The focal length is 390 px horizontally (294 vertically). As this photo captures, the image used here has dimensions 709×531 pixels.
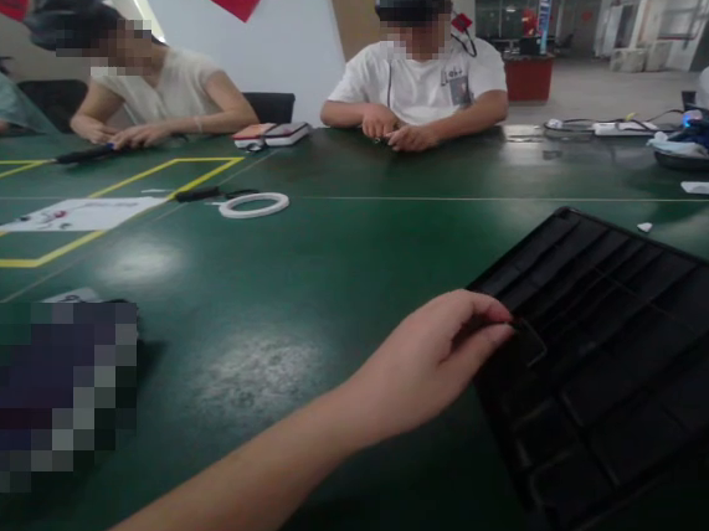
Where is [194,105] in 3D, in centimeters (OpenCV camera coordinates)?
(-51.8, -71.0, 137.2)

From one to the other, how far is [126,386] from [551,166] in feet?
2.750

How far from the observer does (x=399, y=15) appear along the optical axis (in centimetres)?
91.4

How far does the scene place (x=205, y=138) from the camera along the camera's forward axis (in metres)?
1.383

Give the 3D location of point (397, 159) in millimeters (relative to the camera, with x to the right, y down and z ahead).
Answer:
(108, -352, 936)

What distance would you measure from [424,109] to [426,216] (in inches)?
29.05

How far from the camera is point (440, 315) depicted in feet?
0.755

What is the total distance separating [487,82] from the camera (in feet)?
3.343

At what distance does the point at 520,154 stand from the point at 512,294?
0.736m

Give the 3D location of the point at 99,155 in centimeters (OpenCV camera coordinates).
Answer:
(-69.4, -41.9, 124.7)

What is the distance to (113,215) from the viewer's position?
785 mm

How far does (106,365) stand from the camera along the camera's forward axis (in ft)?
1.433

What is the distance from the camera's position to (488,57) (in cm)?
101.9

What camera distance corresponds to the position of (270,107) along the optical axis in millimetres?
1510

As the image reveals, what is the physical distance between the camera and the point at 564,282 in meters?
0.245

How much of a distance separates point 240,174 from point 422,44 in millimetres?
713

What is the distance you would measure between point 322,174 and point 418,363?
74.5 cm
